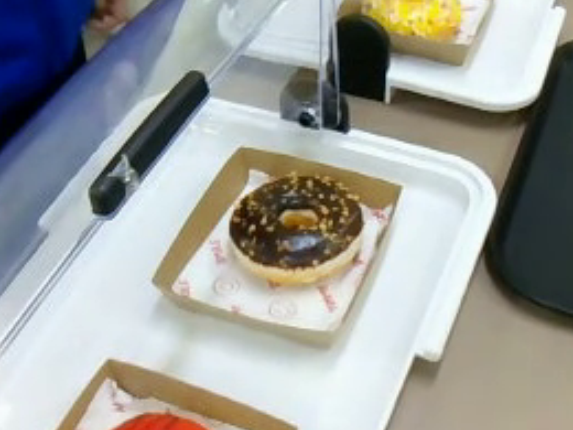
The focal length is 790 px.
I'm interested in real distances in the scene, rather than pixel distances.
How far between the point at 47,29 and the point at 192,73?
0.359 meters

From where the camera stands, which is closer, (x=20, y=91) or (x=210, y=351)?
(x=210, y=351)

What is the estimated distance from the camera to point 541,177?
61.4 centimetres

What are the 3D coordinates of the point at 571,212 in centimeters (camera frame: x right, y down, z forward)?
(22.0, -0.5, 58.8)

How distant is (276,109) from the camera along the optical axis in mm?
684

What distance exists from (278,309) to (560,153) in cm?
28.1

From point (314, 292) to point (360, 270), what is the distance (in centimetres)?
3.7

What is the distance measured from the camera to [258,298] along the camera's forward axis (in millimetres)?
537

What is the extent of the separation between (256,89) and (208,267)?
215 millimetres

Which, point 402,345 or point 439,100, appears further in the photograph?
point 439,100

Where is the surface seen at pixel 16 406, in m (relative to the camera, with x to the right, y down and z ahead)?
(-0.180, 0.123, 0.495)

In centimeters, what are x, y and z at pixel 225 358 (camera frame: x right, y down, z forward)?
(-4.0, 9.2, 51.0)

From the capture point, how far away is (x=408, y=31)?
0.724m

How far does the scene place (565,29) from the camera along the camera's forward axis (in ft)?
2.528

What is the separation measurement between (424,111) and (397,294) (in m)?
0.211

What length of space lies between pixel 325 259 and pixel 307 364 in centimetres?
7.5

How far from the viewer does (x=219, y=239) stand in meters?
0.571

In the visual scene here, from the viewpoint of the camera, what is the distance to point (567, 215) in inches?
23.06

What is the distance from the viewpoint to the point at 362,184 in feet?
1.915

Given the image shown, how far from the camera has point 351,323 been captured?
52.1 centimetres
